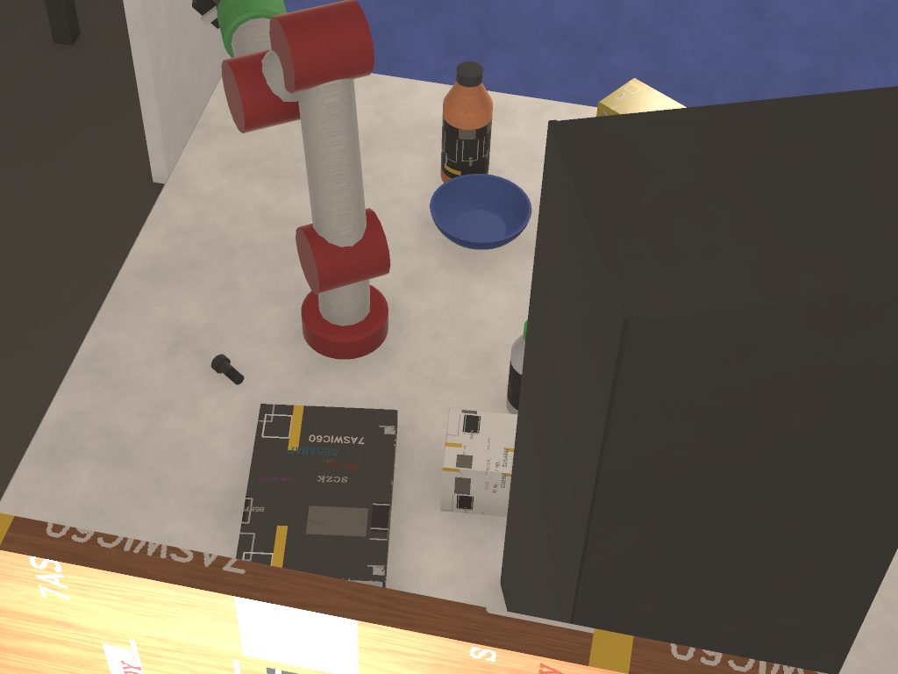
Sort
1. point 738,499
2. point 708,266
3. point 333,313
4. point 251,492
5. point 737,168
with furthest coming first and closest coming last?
point 333,313 > point 251,492 > point 738,499 > point 737,168 > point 708,266

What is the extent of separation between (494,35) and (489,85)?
87mm

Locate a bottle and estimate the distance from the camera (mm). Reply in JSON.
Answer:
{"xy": [466, 125], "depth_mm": 1582}

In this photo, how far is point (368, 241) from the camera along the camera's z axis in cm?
138.6

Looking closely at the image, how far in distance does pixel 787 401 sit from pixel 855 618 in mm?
309

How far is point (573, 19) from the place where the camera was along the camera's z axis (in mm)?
1925

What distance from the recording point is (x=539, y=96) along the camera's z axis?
6.661ft

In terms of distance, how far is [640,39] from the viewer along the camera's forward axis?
6.318 feet

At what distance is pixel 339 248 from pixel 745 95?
2.686 feet

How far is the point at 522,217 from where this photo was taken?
1.598 metres

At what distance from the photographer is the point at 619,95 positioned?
5.337 feet

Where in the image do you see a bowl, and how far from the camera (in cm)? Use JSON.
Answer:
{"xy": [481, 211], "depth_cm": 162.6}

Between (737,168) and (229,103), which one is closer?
(737,168)

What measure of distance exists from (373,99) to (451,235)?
0.300 metres

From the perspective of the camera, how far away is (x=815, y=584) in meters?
1.037

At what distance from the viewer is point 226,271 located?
155.3 centimetres

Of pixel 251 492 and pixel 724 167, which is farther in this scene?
pixel 251 492

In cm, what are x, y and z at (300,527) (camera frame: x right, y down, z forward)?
(-13.8, 17.6, 130.1)

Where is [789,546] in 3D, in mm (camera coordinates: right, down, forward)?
(240, 147, 989)
